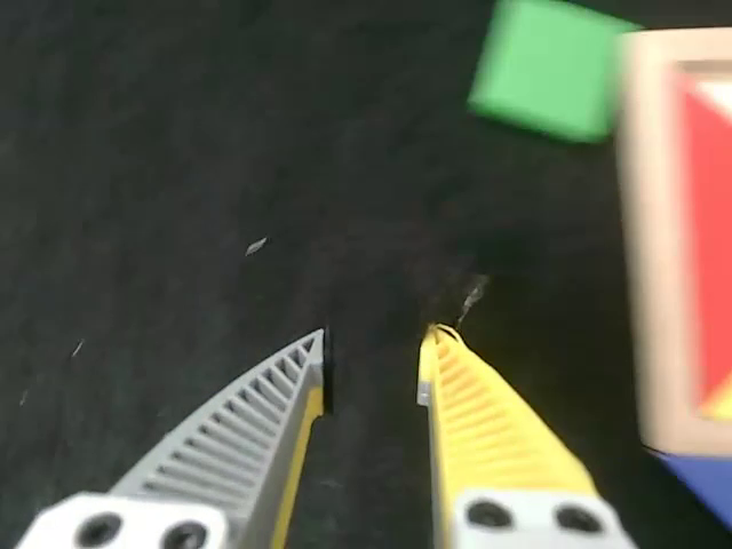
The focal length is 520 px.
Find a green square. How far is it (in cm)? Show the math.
Position in the image: (543, 69)
Edge pixels: (483, 47), (615, 85)
Size in pixels = sqrt((615 - 483)**2 + (85 - 47)**2) = 137 px
Physical size ~ 4.0 cm
Depth = focal length * physical size / size in pixels = 520 * 4.0 / 137 = 15.2 cm
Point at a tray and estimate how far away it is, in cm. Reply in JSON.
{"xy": [651, 229], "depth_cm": 15.0}
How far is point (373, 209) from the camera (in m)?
0.161
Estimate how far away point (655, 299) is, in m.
0.150
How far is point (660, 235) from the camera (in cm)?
15.0
